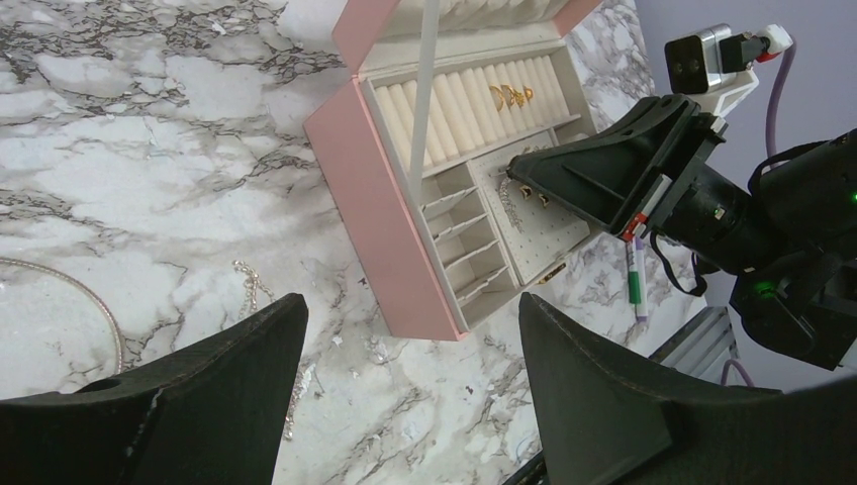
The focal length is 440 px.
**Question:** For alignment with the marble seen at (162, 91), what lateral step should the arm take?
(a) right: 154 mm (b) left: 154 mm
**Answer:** b

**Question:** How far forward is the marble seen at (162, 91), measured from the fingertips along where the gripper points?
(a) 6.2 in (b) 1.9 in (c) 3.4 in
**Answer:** a

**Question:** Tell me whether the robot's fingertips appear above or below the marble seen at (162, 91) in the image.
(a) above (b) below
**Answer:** b

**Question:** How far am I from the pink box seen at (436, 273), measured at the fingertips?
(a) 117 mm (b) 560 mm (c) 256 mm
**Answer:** a

